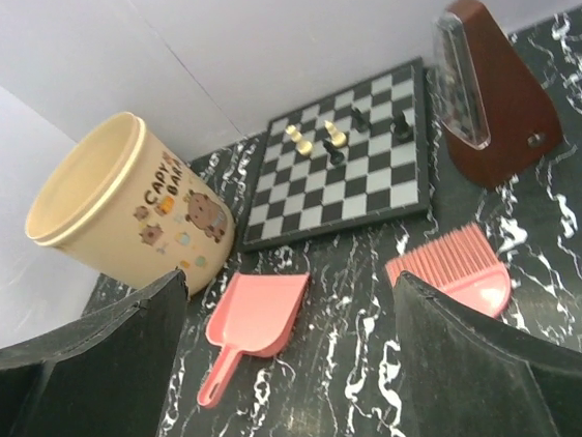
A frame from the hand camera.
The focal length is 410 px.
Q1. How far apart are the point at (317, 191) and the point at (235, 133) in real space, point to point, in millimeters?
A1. 342

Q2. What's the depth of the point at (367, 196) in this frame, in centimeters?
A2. 56.2

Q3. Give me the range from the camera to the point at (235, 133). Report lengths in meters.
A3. 0.892

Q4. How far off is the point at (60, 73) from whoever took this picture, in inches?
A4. 33.1

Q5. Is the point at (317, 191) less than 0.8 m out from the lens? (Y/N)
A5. Y.

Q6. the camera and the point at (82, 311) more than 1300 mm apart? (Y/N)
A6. N.

